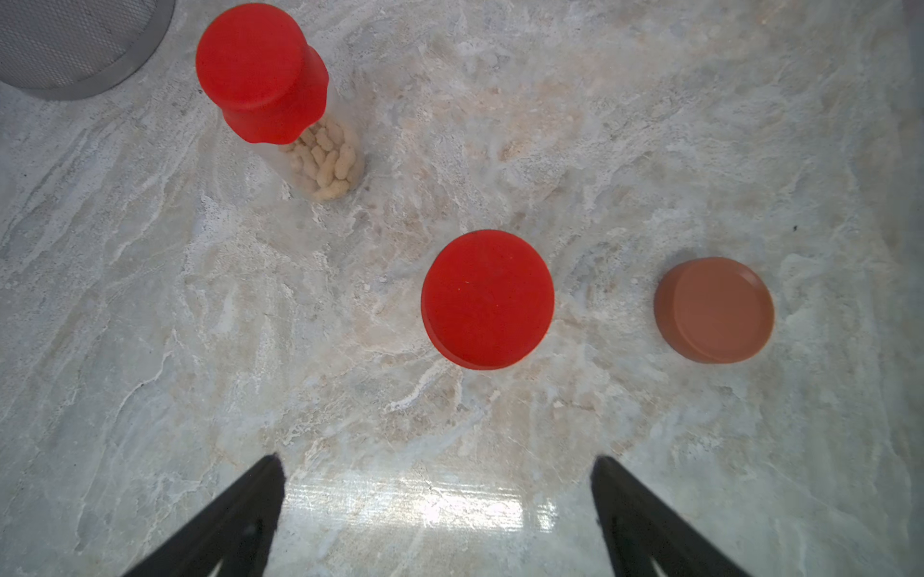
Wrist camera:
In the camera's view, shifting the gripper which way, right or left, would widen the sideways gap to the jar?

Right.

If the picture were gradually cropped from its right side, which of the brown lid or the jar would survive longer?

The jar.

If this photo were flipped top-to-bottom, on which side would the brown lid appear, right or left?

Right.

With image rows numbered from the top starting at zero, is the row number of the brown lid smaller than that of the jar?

No.

